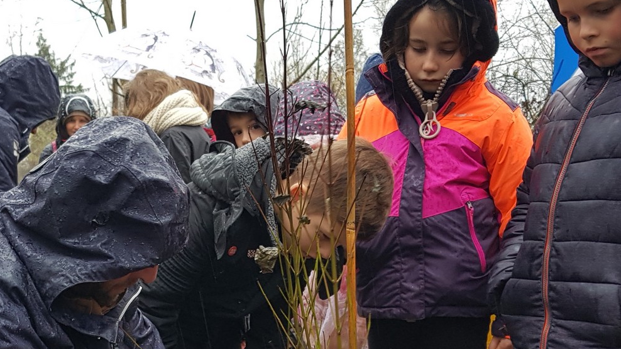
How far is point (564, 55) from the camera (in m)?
3.988
